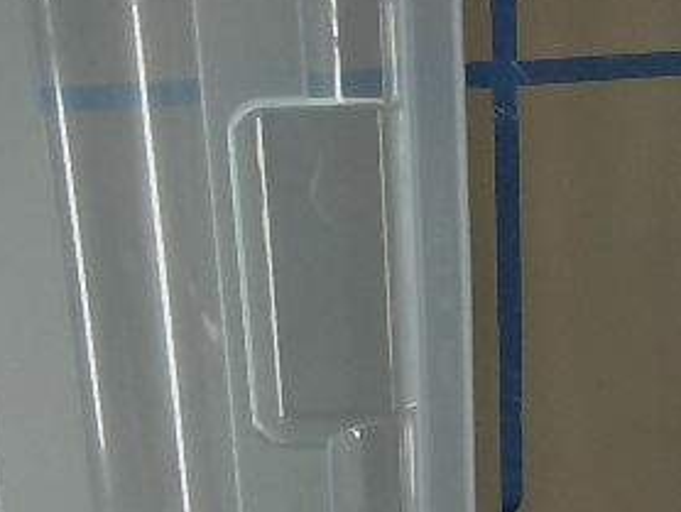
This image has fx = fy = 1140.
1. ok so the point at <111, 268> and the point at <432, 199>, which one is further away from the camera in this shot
point at <111, 268>
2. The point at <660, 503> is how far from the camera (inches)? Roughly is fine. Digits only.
20
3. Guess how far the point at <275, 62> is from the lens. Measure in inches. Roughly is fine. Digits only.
17
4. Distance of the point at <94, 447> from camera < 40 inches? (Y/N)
Y.
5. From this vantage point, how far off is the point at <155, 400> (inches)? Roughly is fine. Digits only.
19
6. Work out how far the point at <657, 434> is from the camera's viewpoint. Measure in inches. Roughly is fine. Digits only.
20
